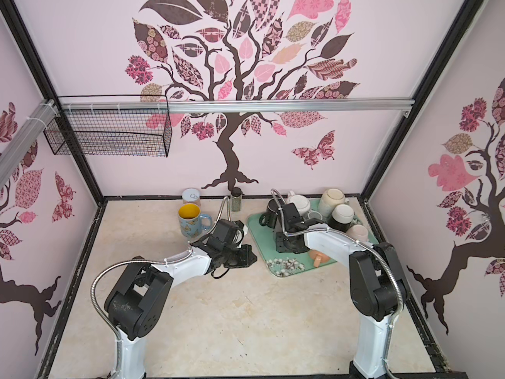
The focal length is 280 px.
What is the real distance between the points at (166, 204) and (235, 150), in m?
0.366
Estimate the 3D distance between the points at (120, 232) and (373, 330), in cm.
90.7
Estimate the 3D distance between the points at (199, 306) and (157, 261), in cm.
40.4
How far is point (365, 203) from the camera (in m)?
1.270
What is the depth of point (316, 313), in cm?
90.7
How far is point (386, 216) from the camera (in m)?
1.176
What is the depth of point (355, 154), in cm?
115.0
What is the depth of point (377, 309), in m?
0.532
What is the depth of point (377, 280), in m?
0.537
